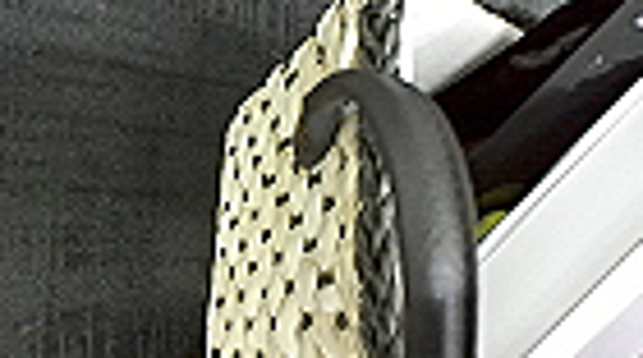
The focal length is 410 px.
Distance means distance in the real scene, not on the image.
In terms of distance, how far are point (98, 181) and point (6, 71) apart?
0.116 meters

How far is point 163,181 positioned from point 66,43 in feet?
0.490

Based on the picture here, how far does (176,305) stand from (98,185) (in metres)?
0.141

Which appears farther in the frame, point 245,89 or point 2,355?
point 245,89

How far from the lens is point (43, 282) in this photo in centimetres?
34.8

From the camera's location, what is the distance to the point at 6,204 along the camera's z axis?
338mm

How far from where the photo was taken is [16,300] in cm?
33.6

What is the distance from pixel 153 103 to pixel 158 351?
249 millimetres

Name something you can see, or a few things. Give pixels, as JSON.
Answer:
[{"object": "basket", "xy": [273, 263]}]

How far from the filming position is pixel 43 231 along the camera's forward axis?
13.83 inches

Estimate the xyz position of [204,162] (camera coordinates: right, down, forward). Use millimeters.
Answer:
(-124, -17, 435)

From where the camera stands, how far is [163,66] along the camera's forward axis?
419 mm

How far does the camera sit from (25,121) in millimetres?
350

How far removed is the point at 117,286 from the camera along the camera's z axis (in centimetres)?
38.1

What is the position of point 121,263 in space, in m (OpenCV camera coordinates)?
(-0.192, 0.082, 0.384)

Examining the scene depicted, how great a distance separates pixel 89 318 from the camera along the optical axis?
366 millimetres
